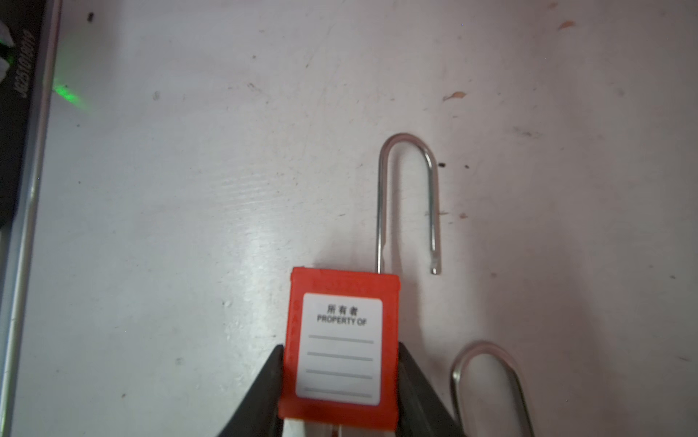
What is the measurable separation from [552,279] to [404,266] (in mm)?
59

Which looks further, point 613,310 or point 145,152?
point 145,152

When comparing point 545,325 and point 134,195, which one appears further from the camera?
point 134,195

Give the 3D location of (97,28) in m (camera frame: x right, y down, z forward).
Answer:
(-0.156, -0.117, 0.161)

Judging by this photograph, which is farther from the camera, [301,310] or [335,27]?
[335,27]

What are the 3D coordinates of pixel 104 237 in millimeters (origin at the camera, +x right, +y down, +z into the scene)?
(-122, 10, 130)

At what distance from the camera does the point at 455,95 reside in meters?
0.12

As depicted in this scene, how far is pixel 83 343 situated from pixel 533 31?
0.869 ft

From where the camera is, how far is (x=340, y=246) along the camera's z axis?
113 mm

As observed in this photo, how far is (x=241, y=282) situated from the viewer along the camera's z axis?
116mm

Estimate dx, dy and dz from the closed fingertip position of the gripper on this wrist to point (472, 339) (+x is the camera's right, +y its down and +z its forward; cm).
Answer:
(5.7, -0.4, 0.5)

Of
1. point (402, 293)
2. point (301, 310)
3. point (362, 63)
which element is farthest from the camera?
point (362, 63)

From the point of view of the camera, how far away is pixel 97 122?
0.15 meters

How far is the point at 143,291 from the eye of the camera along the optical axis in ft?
0.40

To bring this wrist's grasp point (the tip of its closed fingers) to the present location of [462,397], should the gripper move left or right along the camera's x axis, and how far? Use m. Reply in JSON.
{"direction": "right", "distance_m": 0.051}

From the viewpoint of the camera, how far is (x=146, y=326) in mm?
117

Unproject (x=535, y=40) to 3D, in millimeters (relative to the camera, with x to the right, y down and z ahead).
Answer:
(99, -82, 121)

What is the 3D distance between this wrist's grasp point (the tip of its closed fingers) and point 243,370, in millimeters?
43

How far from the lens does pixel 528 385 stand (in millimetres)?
94

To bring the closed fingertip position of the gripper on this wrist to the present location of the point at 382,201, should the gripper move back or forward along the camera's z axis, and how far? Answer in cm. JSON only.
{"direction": "forward", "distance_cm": 2.0}

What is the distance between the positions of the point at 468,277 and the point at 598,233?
0.181 ft

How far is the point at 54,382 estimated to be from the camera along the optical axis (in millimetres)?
118

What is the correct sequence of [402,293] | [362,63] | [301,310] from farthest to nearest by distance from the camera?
[362,63], [402,293], [301,310]

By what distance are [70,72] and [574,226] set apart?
11.40 inches

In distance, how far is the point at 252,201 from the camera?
0.12m

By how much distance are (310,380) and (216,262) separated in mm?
70

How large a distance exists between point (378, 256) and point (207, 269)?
3.23 inches
